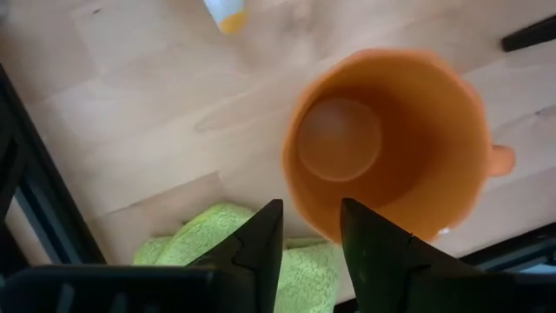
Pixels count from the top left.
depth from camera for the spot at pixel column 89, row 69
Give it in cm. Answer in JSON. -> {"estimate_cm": 19.0}
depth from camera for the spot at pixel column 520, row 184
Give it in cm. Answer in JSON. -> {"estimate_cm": 23.0}
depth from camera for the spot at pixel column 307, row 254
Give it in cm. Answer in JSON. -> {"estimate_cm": 20.3}
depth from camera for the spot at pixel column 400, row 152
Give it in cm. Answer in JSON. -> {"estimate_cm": 18.0}
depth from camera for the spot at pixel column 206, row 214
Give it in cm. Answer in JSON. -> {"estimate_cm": 20.1}
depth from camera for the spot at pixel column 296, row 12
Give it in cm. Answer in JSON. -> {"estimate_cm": 19.3}
